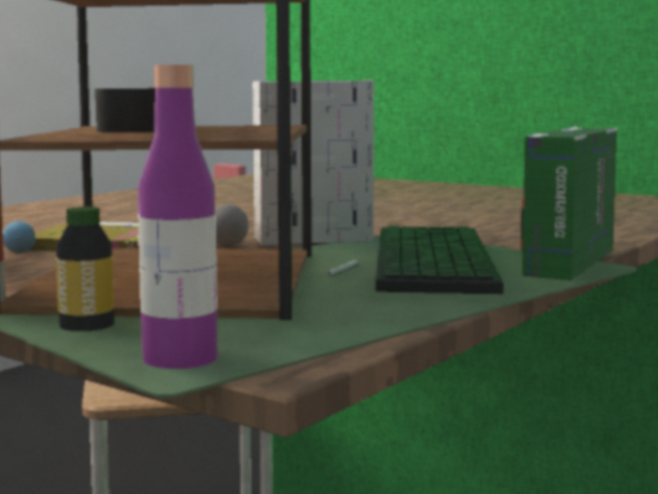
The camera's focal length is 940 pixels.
- Say the depth of the ball at <18, 237>. A rough figure will do. Say it as you would aloud.
- one hundred twenty centimetres
- Checking: how far is the spot at pixel <604, 230> from my camera right now? A rough figure will do. Say it as you would aloud.
- one hundred eighteen centimetres
- Say which is nearer to the lens: the spot at pixel <118, 350> or the spot at pixel <497, 407>.
- the spot at pixel <118, 350>
- Range to the spot at pixel <526, 184>? A rough figure will do. Say it as you would aloud.
- one hundred five centimetres
- For this photo, is the spot at pixel <376, 175> or the spot at pixel <442, 210> closer to the camera?
- the spot at pixel <442, 210>
- At what distance from the camera does the spot at pixel <348, 197> appear? A rough figure will do. Say it as you would aloud.
- one hundred twenty-eight centimetres
